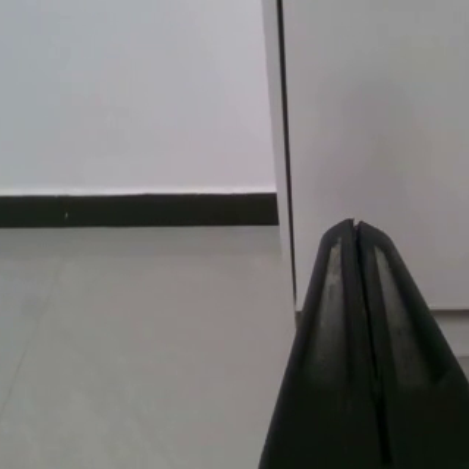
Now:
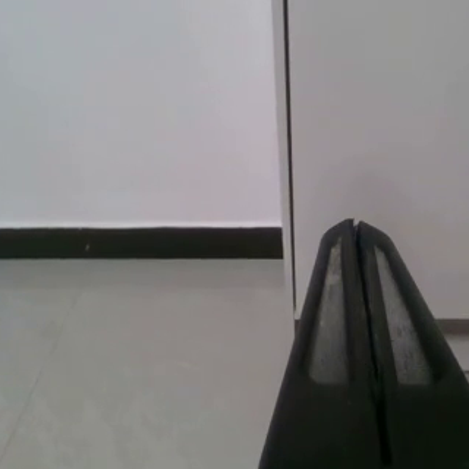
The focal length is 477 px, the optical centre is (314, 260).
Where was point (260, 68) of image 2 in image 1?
[251, 10]
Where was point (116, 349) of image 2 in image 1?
[102, 332]
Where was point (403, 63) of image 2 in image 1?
[434, 24]
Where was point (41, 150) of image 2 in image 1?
[1, 109]
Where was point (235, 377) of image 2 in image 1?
[231, 363]
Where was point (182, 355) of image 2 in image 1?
[174, 339]
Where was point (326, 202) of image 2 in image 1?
[330, 192]
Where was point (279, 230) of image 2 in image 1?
[274, 197]
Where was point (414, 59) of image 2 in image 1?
[448, 18]
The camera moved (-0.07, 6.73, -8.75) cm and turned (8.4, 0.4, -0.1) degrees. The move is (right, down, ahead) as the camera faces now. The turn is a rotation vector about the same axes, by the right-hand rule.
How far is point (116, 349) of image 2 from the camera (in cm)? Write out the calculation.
Same point in image 1: (102, 332)
Lens distortion: small
Without the rotation = (102, 332) rotated by (-8.4, -0.4, 0.1) degrees = (91, 406)
Parallax in y = 406 - 349 = 57 px
Pixels from centre = 406 - 260 = 146 px
Depth = (focal length * move down - pixels from centre * move ahead) / parallax = (477 * 6.73 - 146 * (-8.75)) / 57 = (3210.21 - (-1277.5)) / 57 = 4487.71 / 57 = 78.7 cm
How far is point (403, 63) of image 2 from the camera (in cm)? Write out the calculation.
Same point in image 1: (434, 24)
Lens distortion: small
Without the rotation = (434, 24) rotated by (-8.4, -0.4, 0.1) degrees = (424, 106)
Parallax in y = 106 - 63 = 43 px
Pixels from centre = 106 - 260 = -154 px
Depth = (focal length * move down - pixels from centre * move ahead) / parallax = (477 * 6.73 - (-154) * (-8.75)) / 43 = (3210.21 - 1347.5) / 43 = 1862.71 / 43 = 43.3 cm
